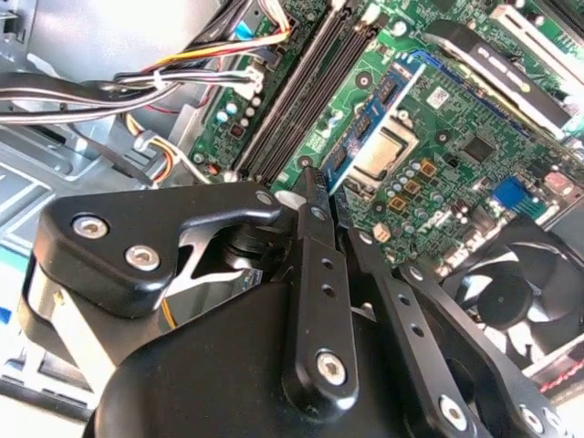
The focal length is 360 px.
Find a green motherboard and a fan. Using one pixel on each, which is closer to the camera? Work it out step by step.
Green motherboard: at (473, 145), depth ≈ 27.5 cm
Fan: at (522, 285), depth ≈ 22.2 cm
Comparison: 22.2 < 27.5
Closer: fan
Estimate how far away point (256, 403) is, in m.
0.061
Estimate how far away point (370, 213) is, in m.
0.311
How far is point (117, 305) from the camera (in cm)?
7.1
